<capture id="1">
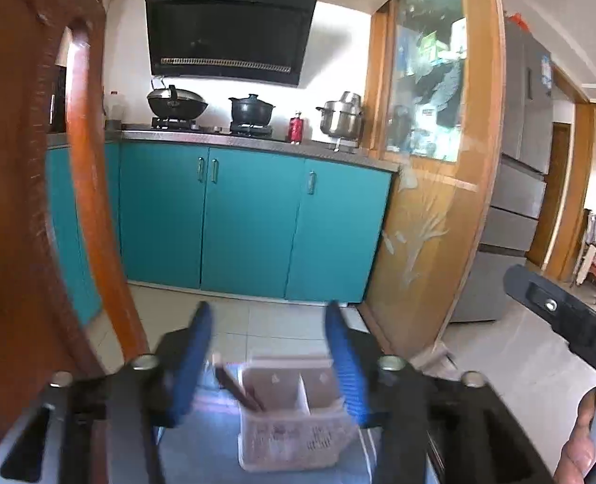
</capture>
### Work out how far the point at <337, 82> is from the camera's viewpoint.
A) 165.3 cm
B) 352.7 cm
A) 165.3 cm

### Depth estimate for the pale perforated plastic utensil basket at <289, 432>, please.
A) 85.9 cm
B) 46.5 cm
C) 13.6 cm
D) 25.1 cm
D) 25.1 cm

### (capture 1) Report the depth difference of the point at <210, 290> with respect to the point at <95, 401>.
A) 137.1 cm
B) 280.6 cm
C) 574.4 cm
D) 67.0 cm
A) 137.1 cm

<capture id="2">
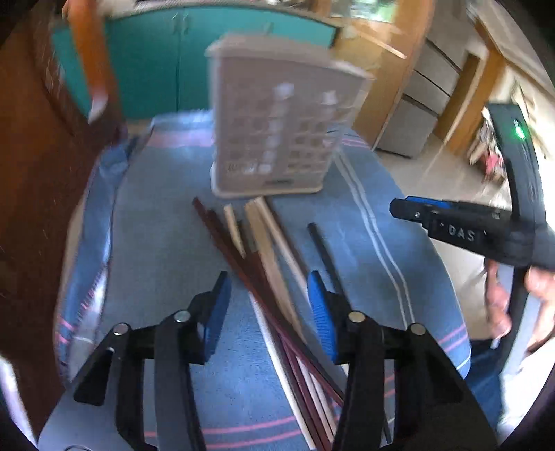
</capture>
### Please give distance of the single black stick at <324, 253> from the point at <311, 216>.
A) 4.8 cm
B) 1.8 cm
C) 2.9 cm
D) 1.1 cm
A) 4.8 cm

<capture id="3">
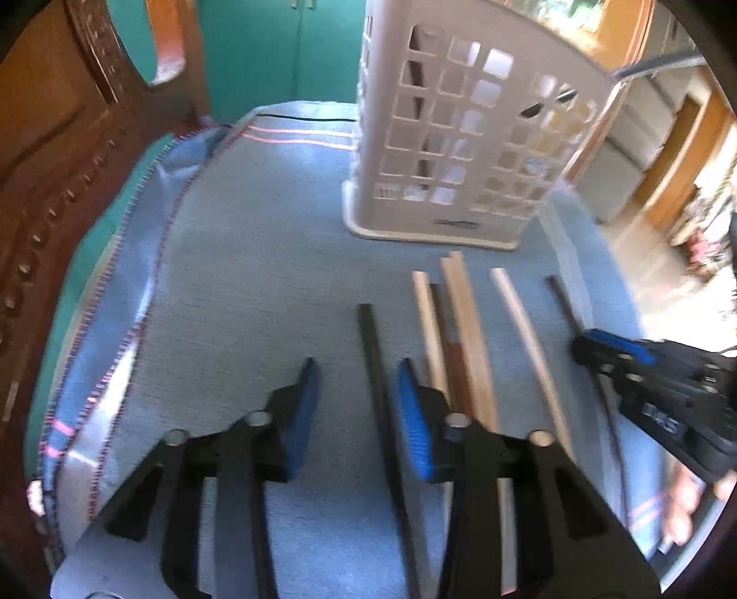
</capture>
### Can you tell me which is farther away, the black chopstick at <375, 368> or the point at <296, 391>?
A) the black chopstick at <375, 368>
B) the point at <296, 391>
A) the black chopstick at <375, 368>

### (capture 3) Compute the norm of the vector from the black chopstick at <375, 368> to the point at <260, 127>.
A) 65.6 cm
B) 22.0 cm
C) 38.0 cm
B) 22.0 cm

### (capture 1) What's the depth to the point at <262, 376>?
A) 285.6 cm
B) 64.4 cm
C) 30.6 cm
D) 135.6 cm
C) 30.6 cm

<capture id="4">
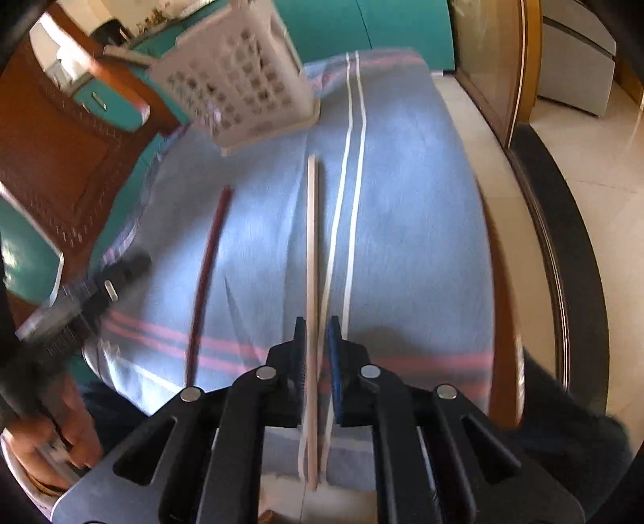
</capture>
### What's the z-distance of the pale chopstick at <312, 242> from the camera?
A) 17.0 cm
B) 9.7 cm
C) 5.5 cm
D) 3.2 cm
A) 17.0 cm

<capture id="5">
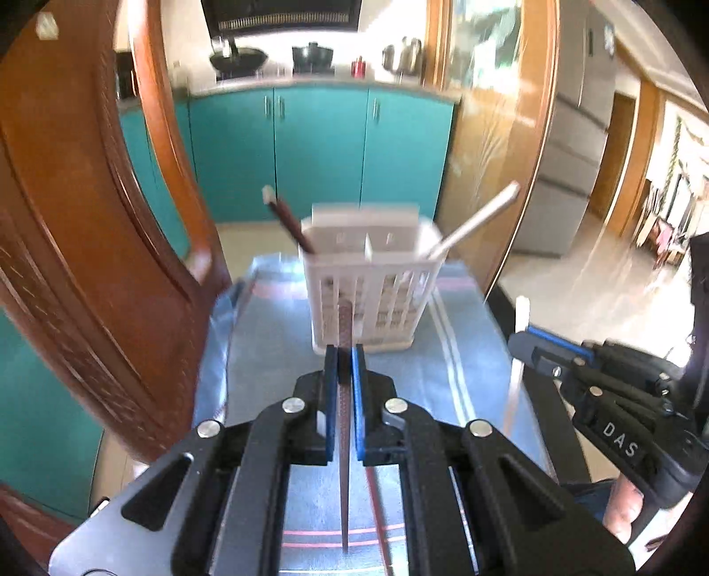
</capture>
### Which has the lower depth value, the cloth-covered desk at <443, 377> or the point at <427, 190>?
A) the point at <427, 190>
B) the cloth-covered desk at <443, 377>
B) the cloth-covered desk at <443, 377>

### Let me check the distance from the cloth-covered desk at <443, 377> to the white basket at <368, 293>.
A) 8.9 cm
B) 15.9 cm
B) 15.9 cm

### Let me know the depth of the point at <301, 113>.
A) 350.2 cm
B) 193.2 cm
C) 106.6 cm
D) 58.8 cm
C) 106.6 cm

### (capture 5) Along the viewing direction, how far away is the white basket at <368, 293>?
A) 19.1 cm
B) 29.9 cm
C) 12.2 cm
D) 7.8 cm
B) 29.9 cm

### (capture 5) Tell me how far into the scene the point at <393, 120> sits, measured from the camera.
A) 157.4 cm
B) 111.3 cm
B) 111.3 cm

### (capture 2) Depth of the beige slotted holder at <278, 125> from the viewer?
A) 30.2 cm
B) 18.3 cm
B) 18.3 cm

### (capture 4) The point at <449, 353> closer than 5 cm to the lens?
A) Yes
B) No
B) No

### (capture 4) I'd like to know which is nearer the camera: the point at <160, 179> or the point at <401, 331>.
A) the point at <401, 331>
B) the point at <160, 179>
A) the point at <401, 331>

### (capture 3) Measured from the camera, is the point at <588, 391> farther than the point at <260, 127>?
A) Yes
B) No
B) No

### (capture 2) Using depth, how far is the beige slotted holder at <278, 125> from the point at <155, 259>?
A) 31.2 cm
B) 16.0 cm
B) 16.0 cm

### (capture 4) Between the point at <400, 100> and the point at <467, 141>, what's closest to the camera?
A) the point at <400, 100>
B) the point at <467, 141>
A) the point at <400, 100>

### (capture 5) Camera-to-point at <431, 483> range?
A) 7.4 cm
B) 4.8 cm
B) 4.8 cm

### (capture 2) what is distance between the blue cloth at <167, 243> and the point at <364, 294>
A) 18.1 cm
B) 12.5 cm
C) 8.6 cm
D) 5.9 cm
A) 18.1 cm

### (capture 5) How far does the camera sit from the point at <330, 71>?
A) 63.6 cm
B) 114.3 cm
B) 114.3 cm

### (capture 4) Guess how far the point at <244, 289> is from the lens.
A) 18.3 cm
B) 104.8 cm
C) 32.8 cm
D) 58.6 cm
A) 18.3 cm

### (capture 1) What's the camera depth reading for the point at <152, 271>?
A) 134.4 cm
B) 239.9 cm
A) 134.4 cm

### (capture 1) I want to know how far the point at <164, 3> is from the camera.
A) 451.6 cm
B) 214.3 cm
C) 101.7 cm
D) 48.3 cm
C) 101.7 cm

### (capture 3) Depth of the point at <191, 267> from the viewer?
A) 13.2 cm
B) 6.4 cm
A) 13.2 cm

